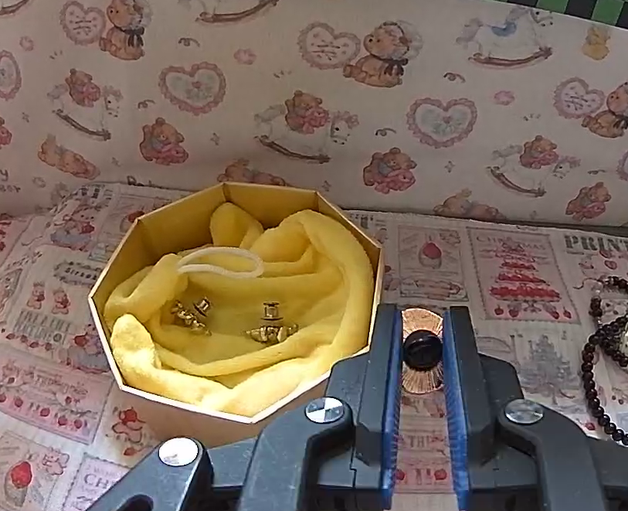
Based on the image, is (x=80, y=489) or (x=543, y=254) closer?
(x=80, y=489)

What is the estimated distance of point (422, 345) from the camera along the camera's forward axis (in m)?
0.112

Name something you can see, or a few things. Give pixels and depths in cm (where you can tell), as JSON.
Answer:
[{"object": "yellow cloth", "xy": [296, 253], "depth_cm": 21.9}, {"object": "padded bear-print wall", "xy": [419, 114], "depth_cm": 23.5}, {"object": "necklace", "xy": [605, 376]}, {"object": "octagonal gold box", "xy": [234, 189], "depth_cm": 23.7}, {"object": "dark knob", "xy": [421, 349], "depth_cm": 11.2}]

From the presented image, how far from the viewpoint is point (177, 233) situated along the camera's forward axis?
234mm

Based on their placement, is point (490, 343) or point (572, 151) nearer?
point (490, 343)

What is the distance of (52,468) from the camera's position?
0.549 feet

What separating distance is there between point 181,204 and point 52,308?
0.315 feet

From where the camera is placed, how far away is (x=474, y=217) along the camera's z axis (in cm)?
28.7

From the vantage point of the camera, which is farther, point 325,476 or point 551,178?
point 551,178

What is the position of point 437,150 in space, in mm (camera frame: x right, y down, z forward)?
(68, -58, 251)

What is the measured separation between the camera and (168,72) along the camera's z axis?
227 mm

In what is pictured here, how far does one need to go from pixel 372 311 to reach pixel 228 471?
10.8 cm

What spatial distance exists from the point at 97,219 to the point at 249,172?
0.102 meters

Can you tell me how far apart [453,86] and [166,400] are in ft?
0.633

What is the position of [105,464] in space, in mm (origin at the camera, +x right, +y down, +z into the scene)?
(-92, 89, 174)

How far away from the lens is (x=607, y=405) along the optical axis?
7.46 inches

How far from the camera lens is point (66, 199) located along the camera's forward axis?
0.955 feet

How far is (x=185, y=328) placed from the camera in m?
0.207
